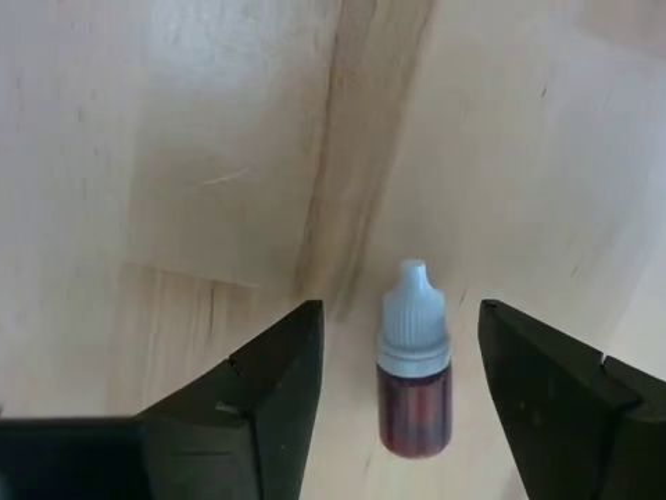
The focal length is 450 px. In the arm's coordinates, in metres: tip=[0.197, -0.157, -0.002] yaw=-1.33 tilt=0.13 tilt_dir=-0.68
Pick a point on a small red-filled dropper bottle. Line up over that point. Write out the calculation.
Small red-filled dropper bottle: at (415, 340)
Where the gripper would land: (411, 325)
Gap right in the picture ≈ 0.000 m
Gap up in the picture ≈ -0.001 m
Picture right, in the arm's axes = (cos(yaw), sin(yaw)) = (cos(-1.33), sin(-1.33)) = (0.238, -0.971)
Picture up, in the arm's axes = (-sin(yaw), cos(yaw)) = (0.971, 0.238)
Move = gap right × picture right + gap up × picture up = 0.000 × (0.238, -0.971) + (-0.001) × (0.971, 0.238) = (-0.001, 0.000) m
Target = tip + move = (0.197, -0.157) + (-0.001, 0.000) = (0.196, -0.157) m
Length of the move = √((-0.001)² + 0.000²) = 0.001 m
Already lined up (within 0.02 m)? 0.001 < 0.02, so yes
